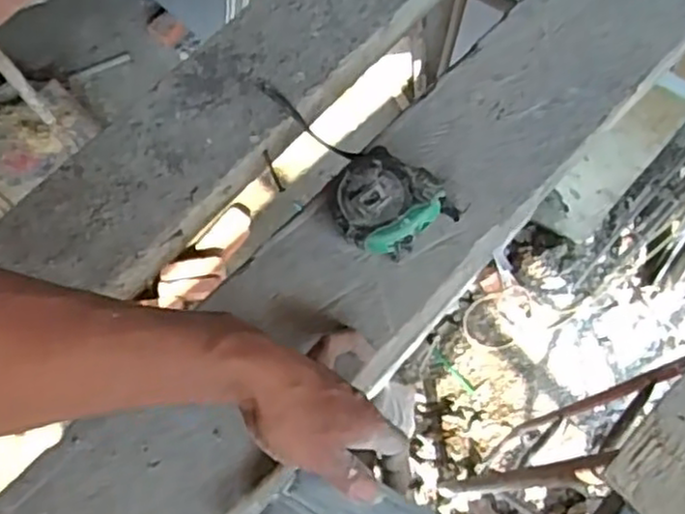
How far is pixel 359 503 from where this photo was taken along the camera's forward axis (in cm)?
44.3

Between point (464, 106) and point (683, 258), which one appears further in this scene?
point (683, 258)

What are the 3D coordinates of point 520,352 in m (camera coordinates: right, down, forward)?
(0.633, 0.339, 2.590)

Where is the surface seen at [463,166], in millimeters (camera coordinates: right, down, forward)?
(91, -68, 550)

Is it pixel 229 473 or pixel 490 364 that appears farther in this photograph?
pixel 490 364

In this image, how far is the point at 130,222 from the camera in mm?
542

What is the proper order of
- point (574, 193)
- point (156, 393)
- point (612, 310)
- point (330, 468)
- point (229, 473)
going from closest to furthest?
point (156, 393) → point (330, 468) → point (229, 473) → point (574, 193) → point (612, 310)

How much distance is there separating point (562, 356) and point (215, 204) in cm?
224.2

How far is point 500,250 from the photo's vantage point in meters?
2.582

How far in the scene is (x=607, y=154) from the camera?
2103mm

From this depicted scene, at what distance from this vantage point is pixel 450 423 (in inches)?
97.93

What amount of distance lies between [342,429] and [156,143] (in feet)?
0.912

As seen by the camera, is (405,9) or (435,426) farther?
(435,426)

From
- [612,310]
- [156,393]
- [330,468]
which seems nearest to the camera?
[156,393]

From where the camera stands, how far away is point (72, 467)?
0.481 m

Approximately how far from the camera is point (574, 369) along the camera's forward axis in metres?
2.572

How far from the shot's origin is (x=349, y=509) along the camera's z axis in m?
0.443

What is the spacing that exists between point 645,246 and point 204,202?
2.237 m

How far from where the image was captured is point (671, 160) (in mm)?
2459

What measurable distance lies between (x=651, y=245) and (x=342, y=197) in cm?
222.8

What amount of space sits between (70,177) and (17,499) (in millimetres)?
230

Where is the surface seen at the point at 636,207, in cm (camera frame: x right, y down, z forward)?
(101.8, -17.2, 251.9)

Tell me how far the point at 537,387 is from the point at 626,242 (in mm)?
592
